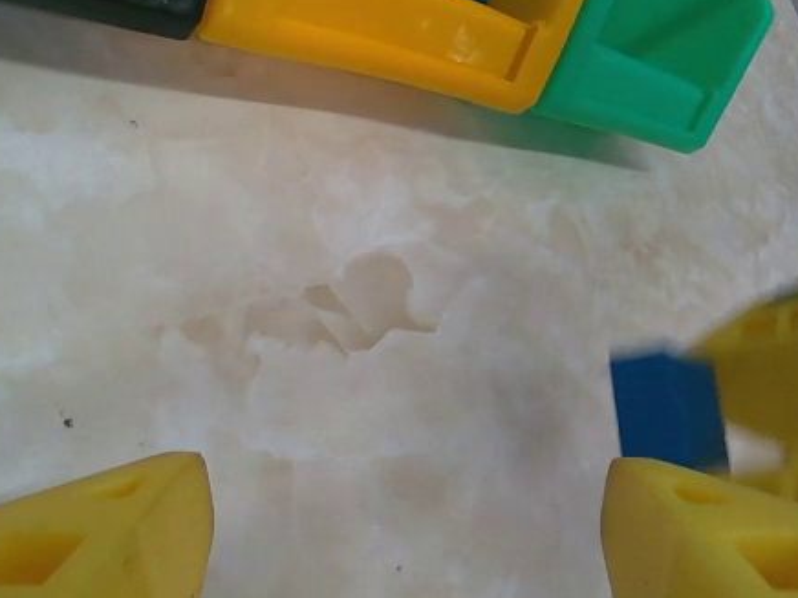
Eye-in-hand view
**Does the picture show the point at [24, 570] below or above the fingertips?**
below

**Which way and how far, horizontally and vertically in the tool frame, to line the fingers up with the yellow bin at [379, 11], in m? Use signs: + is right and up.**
[-0.008, 0.040]

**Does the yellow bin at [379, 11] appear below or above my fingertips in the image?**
above

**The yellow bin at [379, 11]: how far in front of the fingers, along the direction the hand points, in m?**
0.129

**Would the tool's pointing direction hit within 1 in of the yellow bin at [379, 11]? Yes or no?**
no

